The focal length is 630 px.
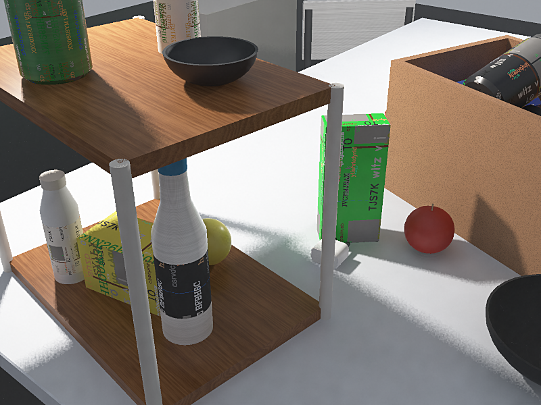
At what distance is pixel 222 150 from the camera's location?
1.20 meters

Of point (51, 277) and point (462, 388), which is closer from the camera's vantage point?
point (462, 388)

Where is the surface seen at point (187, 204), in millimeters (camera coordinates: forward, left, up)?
(654, 86, -2)

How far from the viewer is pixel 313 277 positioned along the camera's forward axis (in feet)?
2.83

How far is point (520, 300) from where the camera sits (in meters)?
0.78

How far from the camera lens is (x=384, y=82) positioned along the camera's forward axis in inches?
59.65

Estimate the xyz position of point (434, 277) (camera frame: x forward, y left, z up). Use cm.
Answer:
(85.9, -22.4, -10.3)

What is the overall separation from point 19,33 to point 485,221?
2.118 ft

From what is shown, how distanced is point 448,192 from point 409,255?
0.12 metres

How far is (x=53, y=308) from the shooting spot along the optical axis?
78.6 centimetres

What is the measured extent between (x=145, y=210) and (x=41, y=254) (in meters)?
0.17

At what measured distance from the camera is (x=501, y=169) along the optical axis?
2.758 ft

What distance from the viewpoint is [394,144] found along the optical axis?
3.345ft

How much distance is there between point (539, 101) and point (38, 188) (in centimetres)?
84.9

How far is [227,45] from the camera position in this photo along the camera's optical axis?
67.8 centimetres

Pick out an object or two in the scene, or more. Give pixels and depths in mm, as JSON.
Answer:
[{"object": "box", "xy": [358, 177], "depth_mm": 875}, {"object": "bottle", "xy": [181, 260], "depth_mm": 665}, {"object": "bowl", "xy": [210, 55], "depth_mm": 680}]

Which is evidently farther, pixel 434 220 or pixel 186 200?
pixel 434 220
